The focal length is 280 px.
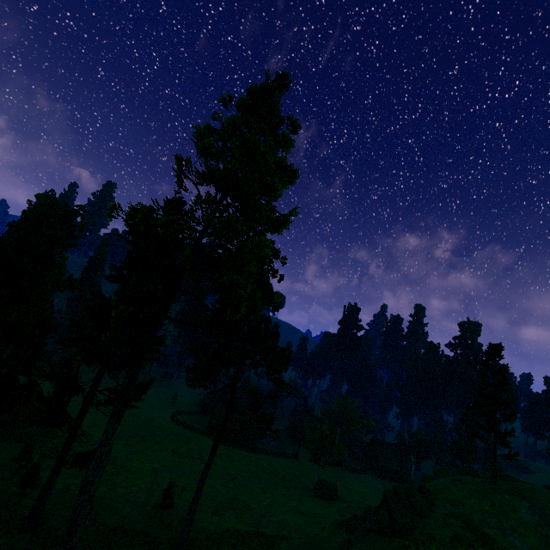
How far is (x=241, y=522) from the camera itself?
32000 millimetres

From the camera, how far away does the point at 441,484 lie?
32.5m

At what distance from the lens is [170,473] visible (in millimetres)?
40750

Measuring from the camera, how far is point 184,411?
75.2 metres

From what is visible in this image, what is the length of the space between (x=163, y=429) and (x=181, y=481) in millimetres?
17443

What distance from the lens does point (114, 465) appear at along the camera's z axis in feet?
126

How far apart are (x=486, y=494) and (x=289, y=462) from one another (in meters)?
39.2

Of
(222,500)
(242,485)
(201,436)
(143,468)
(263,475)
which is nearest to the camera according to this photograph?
(222,500)

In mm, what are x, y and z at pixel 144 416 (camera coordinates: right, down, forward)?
(-29013, 31502, 61281)

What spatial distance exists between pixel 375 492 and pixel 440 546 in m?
46.2

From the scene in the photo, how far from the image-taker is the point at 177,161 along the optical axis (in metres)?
19.3

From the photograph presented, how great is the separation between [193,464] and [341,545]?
29409 millimetres

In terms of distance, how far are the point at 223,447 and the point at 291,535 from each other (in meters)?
29.5

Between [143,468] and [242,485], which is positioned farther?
[242,485]

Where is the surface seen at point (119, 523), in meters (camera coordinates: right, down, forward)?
(-15.13, 24.27, 26.83)

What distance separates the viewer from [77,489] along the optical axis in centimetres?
3138

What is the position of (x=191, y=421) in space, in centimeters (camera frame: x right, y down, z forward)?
(-2184, 3820, 7169)

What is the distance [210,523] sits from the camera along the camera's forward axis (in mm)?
30281

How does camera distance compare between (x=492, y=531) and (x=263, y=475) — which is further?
(x=263, y=475)

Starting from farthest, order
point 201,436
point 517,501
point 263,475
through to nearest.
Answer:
point 201,436 > point 263,475 > point 517,501

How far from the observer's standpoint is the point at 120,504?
30359mm

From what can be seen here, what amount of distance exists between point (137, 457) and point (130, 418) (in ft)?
61.2
